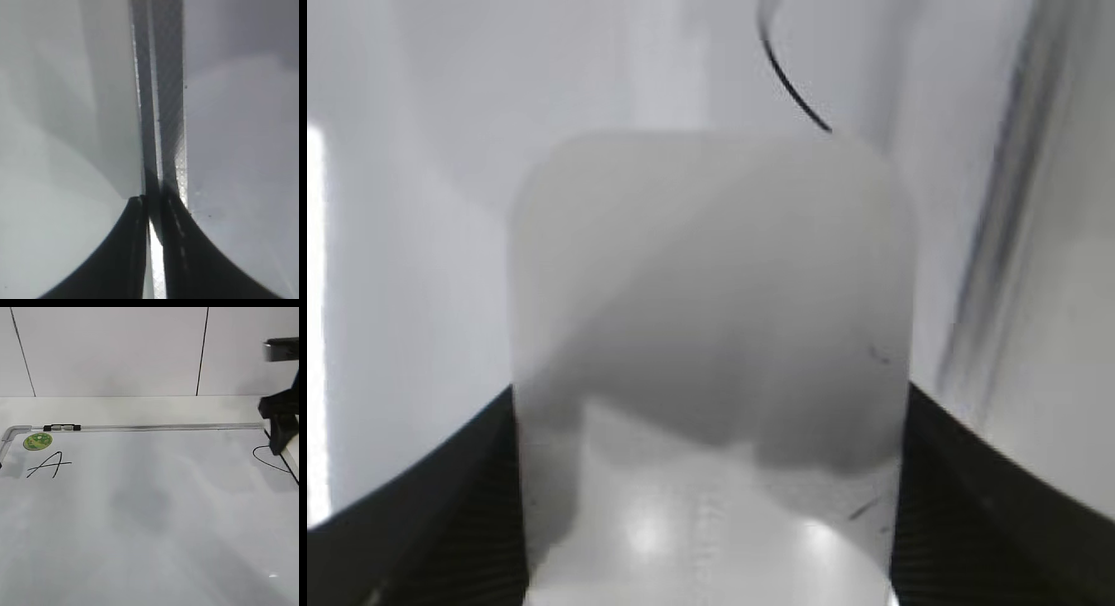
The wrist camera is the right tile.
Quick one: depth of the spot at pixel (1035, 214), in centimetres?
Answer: Maybe 23.8 cm.
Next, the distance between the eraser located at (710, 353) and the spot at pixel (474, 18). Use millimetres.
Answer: My estimate is 172 mm.
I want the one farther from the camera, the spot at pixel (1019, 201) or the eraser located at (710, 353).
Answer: Farther: the spot at pixel (1019, 201)
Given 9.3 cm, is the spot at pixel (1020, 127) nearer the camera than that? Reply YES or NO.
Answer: NO
